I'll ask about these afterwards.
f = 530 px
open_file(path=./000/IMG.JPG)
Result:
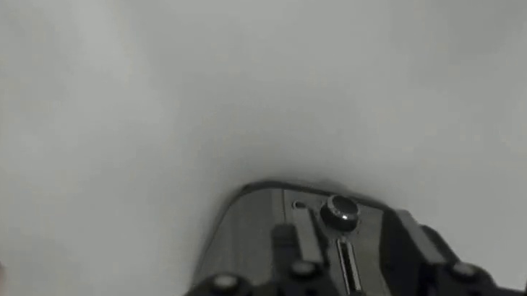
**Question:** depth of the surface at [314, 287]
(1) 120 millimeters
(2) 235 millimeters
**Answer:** 1

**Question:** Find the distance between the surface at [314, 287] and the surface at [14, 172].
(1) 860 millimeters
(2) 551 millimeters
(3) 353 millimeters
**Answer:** 3

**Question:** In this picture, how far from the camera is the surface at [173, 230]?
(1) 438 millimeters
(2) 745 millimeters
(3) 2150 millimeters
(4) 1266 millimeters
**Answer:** 1

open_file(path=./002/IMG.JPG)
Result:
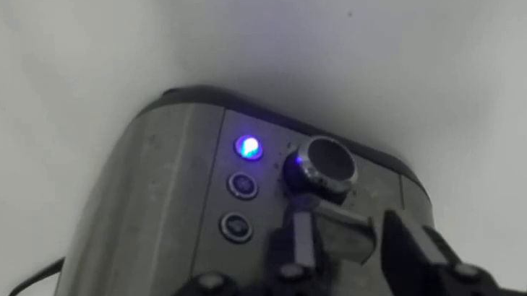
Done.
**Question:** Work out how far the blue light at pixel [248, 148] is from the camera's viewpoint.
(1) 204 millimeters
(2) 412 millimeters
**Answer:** 1

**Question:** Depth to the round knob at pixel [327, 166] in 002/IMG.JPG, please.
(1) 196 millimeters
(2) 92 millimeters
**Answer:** 1

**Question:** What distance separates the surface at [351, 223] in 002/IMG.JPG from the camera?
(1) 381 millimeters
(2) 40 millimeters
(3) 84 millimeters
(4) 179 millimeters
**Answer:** 4

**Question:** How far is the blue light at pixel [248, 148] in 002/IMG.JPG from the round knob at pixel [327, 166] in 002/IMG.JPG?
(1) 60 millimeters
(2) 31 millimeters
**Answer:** 2

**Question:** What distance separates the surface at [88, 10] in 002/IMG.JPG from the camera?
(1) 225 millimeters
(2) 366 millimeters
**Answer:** 1

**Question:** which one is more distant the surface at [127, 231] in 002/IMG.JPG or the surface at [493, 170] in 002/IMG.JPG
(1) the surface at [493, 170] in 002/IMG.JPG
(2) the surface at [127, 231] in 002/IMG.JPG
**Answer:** 1

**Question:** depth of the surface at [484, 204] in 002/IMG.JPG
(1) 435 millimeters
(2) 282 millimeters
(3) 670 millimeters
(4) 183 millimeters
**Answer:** 2

